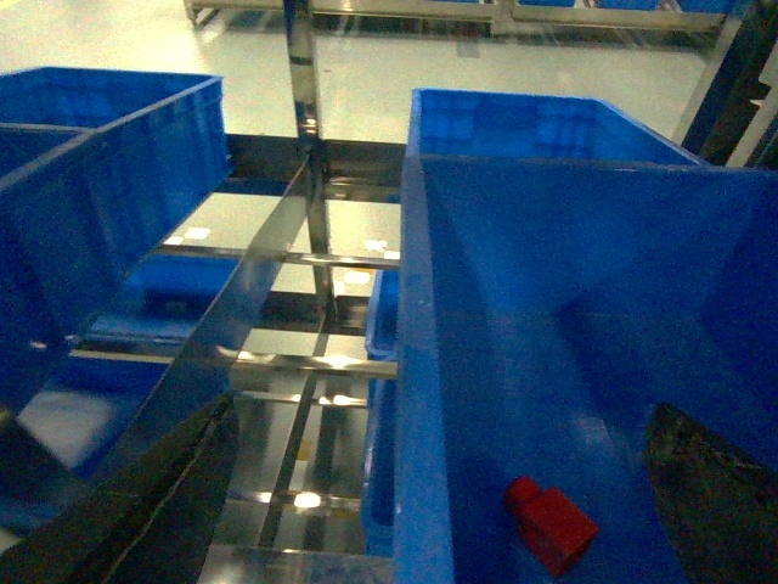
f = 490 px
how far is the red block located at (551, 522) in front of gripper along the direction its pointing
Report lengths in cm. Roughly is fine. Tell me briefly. Something like 12 centimetres.
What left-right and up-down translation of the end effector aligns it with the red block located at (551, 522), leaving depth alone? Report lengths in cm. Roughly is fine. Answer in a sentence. Slide 9 centimetres right and 20 centimetres down.
